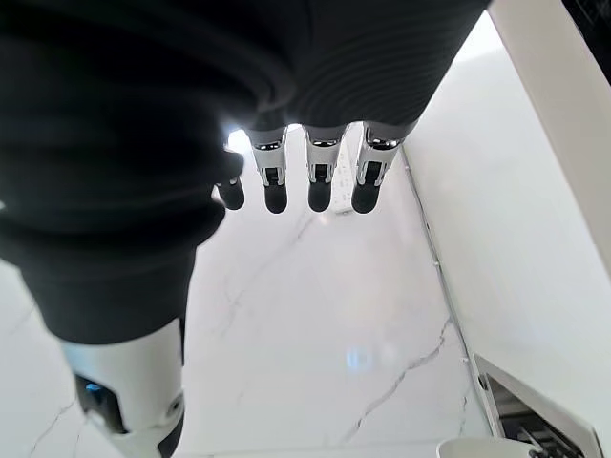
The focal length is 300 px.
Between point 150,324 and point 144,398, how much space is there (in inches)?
0.84

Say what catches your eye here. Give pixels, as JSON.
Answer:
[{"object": "marbled wall", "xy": [315, 335]}]

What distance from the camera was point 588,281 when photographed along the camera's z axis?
19.2 cm

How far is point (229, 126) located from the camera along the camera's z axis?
0.216 feet

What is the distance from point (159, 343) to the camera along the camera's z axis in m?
0.071

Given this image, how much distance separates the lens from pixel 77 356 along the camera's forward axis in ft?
0.214

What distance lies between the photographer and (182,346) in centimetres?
8.2

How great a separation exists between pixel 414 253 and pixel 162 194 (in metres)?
0.696

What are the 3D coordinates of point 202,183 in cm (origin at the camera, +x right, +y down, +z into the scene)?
(-1.8, -1.3, 6.1)

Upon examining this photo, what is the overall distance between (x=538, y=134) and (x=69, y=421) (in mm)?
884

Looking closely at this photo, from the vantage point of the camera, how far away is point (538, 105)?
19.8 centimetres

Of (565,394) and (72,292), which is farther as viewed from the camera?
(565,394)

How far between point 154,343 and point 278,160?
0.372 feet

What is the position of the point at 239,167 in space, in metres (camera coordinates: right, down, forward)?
(-0.013, -0.019, 0.075)

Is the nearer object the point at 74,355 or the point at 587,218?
the point at 74,355

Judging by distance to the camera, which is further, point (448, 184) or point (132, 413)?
point (448, 184)

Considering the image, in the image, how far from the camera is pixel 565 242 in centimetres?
20.7

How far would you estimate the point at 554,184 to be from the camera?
0.201 meters
